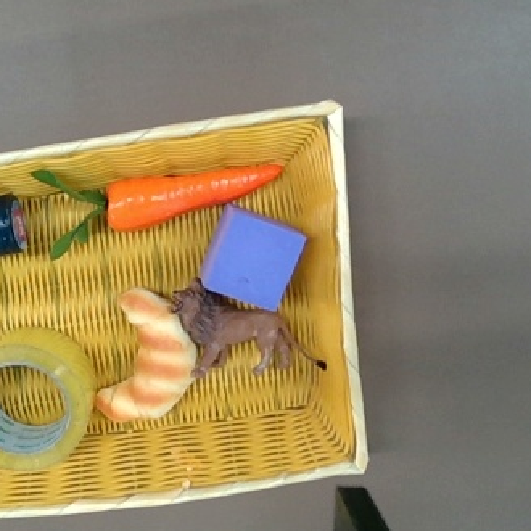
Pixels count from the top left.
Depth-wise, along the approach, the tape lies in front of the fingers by 346 mm.
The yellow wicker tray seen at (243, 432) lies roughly 386 mm from the fingertips.
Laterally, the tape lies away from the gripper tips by 143 mm to the left.
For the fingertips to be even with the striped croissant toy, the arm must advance 344 mm.
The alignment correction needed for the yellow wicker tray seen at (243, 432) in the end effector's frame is 53 mm to the right and 120 mm down.
